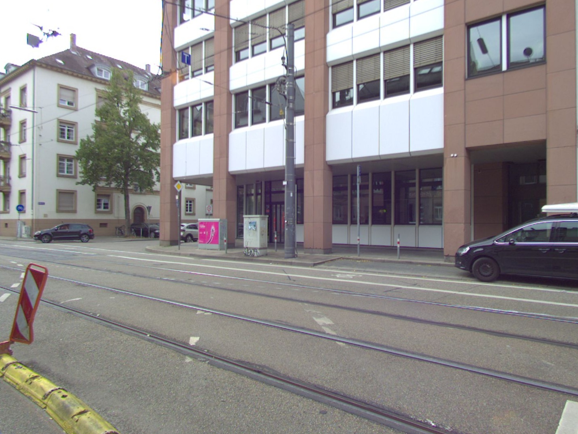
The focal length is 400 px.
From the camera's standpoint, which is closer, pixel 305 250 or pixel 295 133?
pixel 295 133

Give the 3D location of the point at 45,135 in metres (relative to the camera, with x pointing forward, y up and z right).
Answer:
(36.36, 7.14, -21.88)

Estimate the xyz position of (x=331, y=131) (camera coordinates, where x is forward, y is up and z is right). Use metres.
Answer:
(16.72, 3.44, 1.79)

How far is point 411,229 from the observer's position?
18569 millimetres

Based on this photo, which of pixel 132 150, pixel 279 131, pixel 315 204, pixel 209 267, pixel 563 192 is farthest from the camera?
pixel 132 150

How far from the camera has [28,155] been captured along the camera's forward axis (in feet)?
121

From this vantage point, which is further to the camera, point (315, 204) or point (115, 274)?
point (315, 204)

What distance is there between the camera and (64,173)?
124ft

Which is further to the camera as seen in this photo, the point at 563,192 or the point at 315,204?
the point at 315,204

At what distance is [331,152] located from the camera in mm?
16722

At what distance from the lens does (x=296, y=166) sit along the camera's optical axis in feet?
58.5

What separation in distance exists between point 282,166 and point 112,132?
2239 cm

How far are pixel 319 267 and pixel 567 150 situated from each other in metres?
8.21

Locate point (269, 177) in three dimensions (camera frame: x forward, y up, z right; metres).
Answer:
(21.48, 2.06, -1.02)

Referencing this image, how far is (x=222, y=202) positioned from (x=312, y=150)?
5.98m

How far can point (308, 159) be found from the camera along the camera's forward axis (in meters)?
17.3

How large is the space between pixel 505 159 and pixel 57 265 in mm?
16989

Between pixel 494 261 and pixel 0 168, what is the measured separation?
155 feet

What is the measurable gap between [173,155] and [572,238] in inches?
788

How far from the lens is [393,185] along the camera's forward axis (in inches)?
753

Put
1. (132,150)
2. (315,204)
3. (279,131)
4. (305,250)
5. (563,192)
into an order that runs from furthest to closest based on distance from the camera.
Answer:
(132,150) → (305,250) → (279,131) → (315,204) → (563,192)

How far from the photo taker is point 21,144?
37.6 meters

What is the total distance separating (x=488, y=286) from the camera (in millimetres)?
9583
